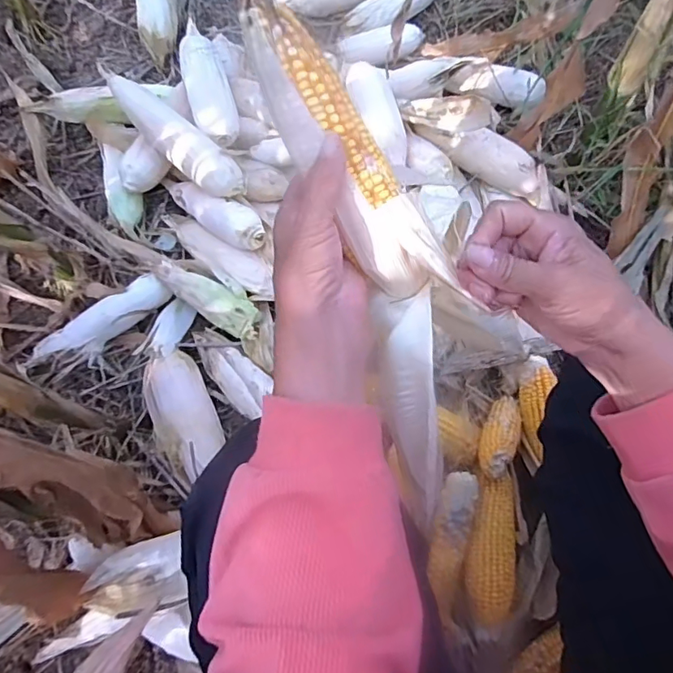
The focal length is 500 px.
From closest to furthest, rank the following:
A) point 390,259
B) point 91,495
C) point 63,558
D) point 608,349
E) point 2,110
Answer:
point 608,349, point 390,259, point 91,495, point 63,558, point 2,110

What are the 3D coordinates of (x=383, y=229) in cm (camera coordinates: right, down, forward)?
(3.2, -7.2, 32.7)

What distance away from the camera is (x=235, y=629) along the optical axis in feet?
0.892

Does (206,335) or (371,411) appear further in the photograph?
(206,335)

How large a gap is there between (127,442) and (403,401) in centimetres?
48.4

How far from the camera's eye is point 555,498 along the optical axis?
1.464ft

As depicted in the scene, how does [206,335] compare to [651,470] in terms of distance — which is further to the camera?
[206,335]

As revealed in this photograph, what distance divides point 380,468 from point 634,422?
16.1cm

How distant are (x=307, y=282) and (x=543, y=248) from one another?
5.82 inches

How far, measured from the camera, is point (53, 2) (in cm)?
96.9

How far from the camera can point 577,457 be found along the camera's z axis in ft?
1.440

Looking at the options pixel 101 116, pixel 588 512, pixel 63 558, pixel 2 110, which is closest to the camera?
pixel 588 512

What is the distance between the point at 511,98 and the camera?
2.596 feet

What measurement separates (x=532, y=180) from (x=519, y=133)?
0.121 meters

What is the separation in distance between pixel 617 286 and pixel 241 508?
25.3cm

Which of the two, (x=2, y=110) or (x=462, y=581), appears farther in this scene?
(x=2, y=110)

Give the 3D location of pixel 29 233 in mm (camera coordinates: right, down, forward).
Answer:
(-412, -144, 711)

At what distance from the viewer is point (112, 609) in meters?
0.567

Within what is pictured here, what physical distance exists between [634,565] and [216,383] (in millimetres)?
529

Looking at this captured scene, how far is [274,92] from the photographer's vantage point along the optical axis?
306mm

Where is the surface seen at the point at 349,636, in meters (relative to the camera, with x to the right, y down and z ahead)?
(0.008, 0.144, 0.262)

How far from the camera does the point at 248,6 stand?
11.74 inches

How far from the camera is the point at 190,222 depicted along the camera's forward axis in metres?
0.793
